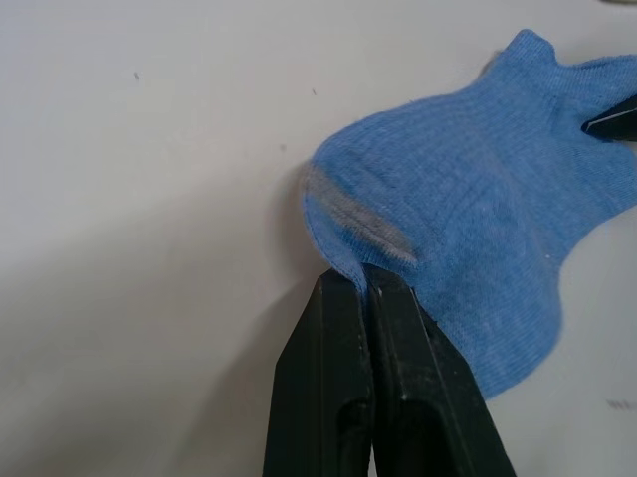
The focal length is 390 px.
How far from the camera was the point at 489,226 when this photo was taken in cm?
11.9

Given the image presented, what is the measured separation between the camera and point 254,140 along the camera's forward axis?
111mm

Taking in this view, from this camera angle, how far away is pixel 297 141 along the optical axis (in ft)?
0.372

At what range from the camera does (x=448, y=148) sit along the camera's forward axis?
124 mm

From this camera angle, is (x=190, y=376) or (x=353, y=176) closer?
(x=190, y=376)

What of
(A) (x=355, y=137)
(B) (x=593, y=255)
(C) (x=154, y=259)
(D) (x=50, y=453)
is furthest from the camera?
(B) (x=593, y=255)

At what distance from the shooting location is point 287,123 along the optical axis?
11.6 cm

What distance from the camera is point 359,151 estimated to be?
11.0 cm

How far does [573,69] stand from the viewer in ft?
0.599

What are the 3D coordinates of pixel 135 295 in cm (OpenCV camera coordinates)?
(-3.8, 1.2, 8.4)

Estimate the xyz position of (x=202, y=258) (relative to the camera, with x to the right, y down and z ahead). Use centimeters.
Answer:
(-2.7, 0.5, 9.3)

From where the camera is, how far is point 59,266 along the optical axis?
8.1 centimetres

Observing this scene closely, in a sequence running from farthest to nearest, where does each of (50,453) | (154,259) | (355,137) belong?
1. (355,137)
2. (154,259)
3. (50,453)

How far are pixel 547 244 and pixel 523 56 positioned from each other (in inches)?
3.74

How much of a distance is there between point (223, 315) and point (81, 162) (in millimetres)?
49

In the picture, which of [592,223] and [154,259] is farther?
[592,223]

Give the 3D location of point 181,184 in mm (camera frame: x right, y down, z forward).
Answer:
(-34, -13, 99)

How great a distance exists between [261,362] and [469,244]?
66mm

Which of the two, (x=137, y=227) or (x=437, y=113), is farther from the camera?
(x=437, y=113)

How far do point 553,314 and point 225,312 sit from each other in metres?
0.097

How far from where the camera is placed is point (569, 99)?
181mm

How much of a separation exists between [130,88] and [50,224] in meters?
0.044

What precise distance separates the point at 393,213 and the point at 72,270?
3.03 inches
